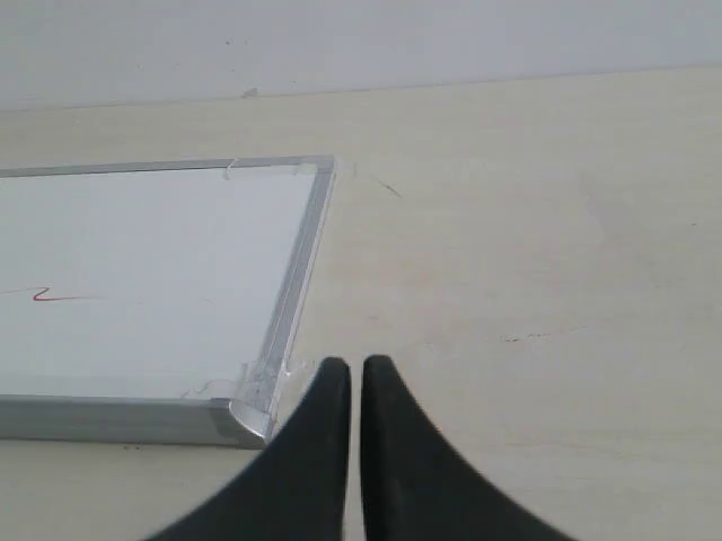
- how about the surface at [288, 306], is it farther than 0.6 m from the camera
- Nope
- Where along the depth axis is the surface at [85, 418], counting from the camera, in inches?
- 12.3 in
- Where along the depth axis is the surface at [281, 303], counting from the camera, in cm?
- 38.0 cm
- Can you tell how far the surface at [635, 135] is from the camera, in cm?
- 51.5 cm
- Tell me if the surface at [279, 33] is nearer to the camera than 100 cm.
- Yep
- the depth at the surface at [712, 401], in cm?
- 29.0 cm
